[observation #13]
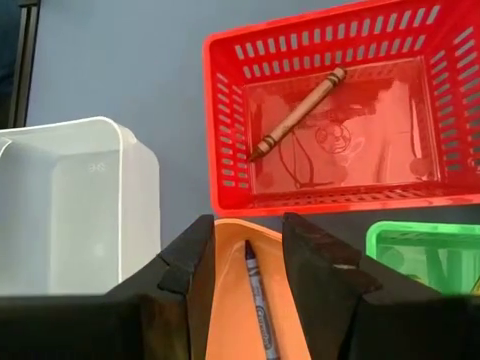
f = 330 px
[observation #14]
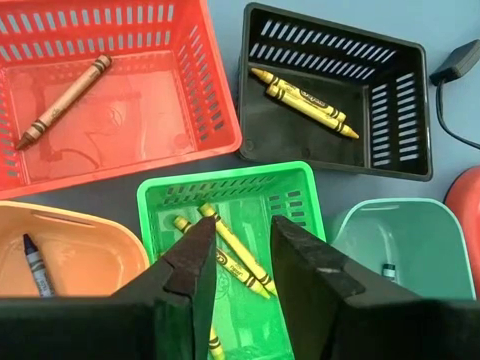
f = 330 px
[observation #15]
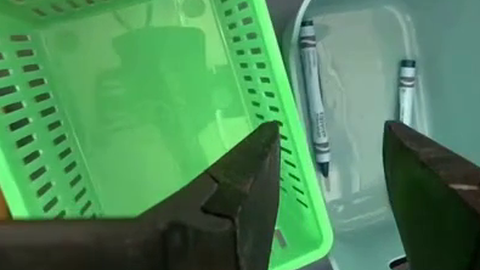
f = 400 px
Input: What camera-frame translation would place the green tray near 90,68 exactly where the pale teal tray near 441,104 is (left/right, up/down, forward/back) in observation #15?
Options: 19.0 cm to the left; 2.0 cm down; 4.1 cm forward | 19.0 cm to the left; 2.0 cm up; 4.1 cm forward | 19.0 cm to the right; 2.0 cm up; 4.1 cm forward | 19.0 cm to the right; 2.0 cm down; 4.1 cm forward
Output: 19.0 cm to the right; 2.0 cm down; 4.1 cm forward
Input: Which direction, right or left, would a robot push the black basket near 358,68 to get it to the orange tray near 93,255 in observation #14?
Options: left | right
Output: left
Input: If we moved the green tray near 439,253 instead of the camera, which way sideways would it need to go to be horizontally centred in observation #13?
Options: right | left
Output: left
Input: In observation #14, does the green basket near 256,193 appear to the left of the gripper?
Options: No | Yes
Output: No
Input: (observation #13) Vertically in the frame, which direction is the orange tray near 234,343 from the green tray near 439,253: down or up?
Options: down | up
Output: down
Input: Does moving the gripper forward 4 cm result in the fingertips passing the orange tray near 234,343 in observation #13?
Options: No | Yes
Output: No
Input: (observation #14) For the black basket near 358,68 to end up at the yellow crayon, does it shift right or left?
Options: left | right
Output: left
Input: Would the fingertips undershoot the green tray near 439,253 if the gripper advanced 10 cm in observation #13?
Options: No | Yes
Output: No
